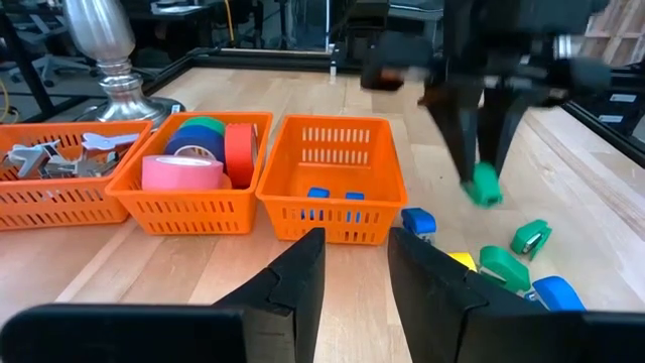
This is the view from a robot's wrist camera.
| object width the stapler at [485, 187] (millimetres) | 25 |
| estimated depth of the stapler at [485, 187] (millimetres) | 250 |
